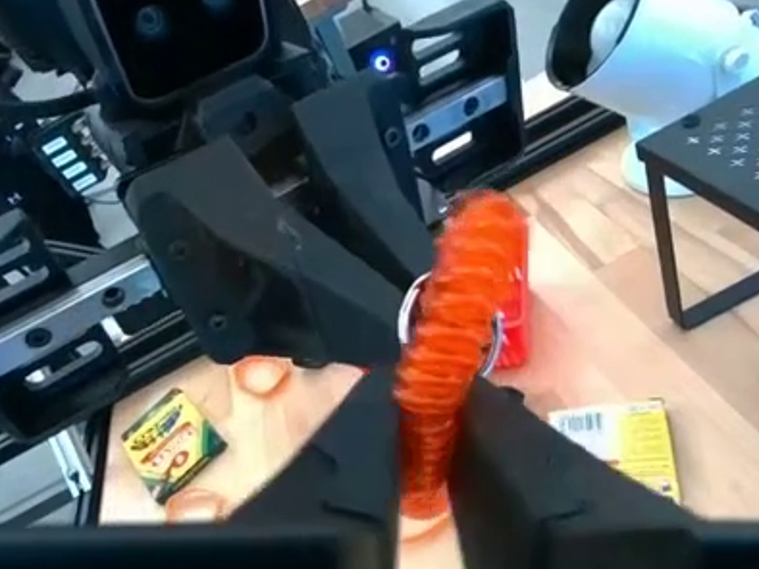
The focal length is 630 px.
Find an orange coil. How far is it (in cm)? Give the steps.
Position in the image: (467, 292)
Edge pixels: (409, 341), (481, 363)
Size in pixels = √((481 − 409)² + (363 − 341)²) = 75 px
True size ≈ 1.1 cm
Depth = focal length × true size / size in pixels = 630 × 1.1 / 75 = 9.2 cm
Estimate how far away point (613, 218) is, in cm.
54.4
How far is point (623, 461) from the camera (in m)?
0.369
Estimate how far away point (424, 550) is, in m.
0.394
